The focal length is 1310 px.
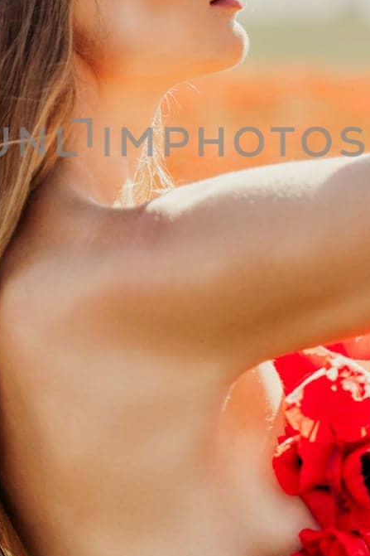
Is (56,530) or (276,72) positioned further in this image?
(276,72)

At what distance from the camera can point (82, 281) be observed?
1773 mm

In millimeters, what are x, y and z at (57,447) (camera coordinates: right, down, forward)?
(-181, 239, 1895)

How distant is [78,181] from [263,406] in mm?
450

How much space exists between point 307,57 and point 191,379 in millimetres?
53744

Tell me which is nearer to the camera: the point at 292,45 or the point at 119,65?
the point at 119,65

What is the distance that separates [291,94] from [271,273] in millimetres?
16671

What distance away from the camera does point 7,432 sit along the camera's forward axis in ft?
6.66

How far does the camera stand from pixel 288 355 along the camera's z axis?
214 centimetres

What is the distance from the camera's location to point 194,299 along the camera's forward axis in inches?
66.0

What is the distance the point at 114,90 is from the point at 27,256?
1.18 feet

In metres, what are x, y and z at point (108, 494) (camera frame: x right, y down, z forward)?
(-0.11, 0.30, 1.88)

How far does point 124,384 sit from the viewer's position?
1.78 m

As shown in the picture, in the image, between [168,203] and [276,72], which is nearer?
[168,203]

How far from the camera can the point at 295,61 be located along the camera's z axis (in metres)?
39.7

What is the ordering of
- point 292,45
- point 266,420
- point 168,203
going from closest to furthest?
point 168,203 < point 266,420 < point 292,45

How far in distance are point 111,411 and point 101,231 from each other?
0.80 ft

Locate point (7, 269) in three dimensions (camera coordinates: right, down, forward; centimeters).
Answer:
(-26, -1, 194)

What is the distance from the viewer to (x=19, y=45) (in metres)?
2.01

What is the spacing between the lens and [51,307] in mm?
1822

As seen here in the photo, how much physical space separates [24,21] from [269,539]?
0.86 meters

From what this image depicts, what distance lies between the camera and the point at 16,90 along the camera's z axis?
2.02 m

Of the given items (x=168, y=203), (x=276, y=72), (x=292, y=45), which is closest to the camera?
(x=168, y=203)
